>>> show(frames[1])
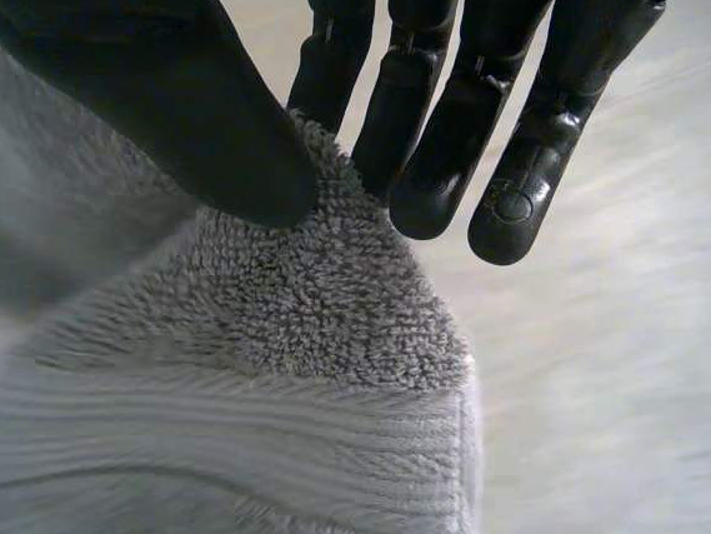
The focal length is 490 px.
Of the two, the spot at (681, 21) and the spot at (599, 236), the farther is the spot at (681, 21).
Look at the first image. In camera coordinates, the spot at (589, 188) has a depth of 28.5 inches.
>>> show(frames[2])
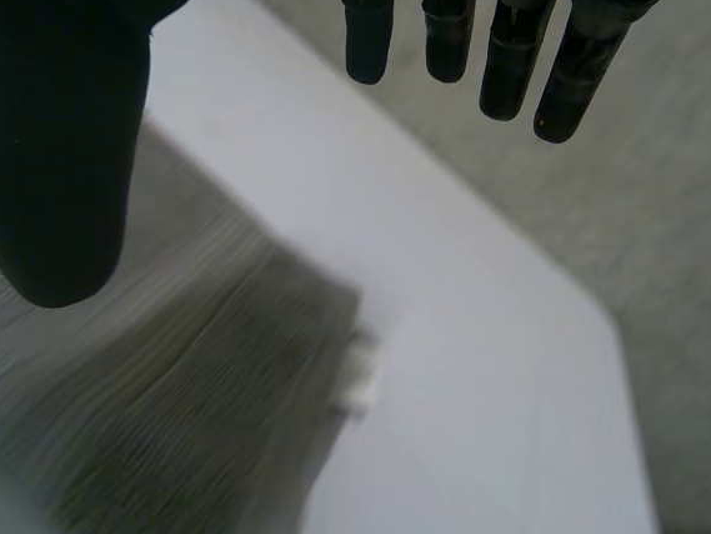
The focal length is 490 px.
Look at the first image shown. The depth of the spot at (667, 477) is 23.9 inches.
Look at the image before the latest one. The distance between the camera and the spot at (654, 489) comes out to 23.6 inches.
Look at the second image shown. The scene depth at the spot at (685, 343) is 26.1 inches.
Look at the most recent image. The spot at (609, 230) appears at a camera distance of 25.1 inches.
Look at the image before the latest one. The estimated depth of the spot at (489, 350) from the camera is 24.5 inches.
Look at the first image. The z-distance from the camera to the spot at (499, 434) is 23.3 inches.
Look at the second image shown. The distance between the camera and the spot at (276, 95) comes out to 20.0 inches.
